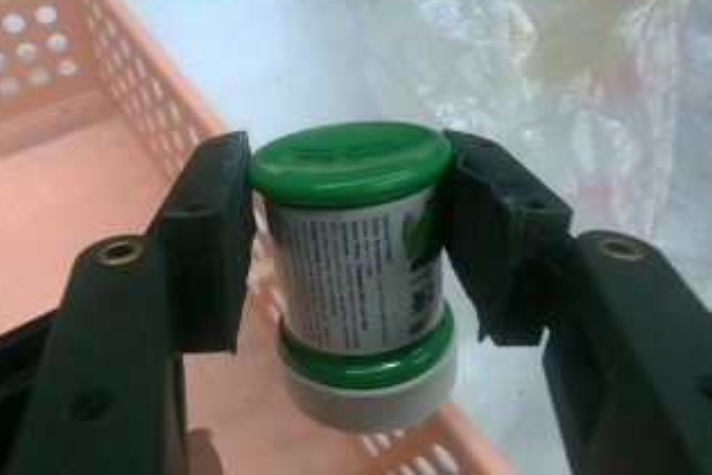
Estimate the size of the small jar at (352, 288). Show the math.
Actual size: about 6.0 cm
Opposite edges: (349, 123), (356, 430)
Apparent size = sqrt((356 - 349)^2 + (430 - 123)^2) = 307 px
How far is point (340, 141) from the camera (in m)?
0.095
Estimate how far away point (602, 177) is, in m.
0.269
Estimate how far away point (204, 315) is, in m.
0.076
